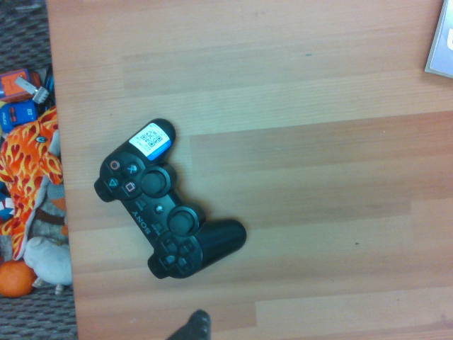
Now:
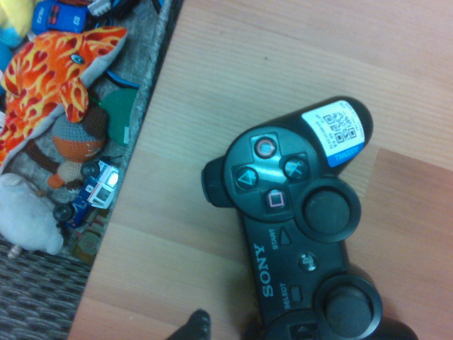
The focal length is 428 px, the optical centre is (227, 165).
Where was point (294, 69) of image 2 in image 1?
[128, 114]
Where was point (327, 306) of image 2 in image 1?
[170, 225]
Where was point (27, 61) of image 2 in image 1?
[8, 156]
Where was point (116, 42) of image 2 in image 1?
hidden
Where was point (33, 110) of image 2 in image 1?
[28, 187]
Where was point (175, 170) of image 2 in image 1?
[90, 192]
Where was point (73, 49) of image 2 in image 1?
[35, 134]
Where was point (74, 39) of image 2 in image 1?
[33, 126]
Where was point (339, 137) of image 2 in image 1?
[151, 144]
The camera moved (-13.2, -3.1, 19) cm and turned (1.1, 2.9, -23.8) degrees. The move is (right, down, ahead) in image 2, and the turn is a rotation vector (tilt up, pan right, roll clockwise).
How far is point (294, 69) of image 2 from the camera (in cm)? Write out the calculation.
In image 1: (128, 114)
Lens distortion: small
With the camera's turn undone = (128, 114) rotated by (-1.1, -2.9, 23.8) degrees = (134, 81)
Disparity in x = 134 − 294 = -160 px
Pixels from centre = 134 − 227 = -93 px
Depth = (focal length × move right − pixels from centre × move ahead) ÷ disparity = (428 × (-13.2) − (-93) × 19) ÷ (-160) = (-5649.6 − (-1767)) ÷ (-160) = -3882.6 ÷ (-160) = 24.3 cm
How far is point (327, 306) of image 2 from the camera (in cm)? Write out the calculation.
In image 1: (170, 225)
Lens distortion: small
With the camera's turn undone = (170, 225) rotated by (-1.1, -2.9, 23.8) degrees = (127, 201)
Disparity in x = 127 − 327 = -200 px
Pixels from centre = 127 − 227 = -100 px
Depth = (focal length × move right − pixels from centre × move ahead) ÷ disparity = (428 × (-13.2) − (-100) × 19) ÷ (-200) = (-5649.6 − (-1900)) ÷ (-200) = -3749.6 ÷ (-200) = 18.7 cm
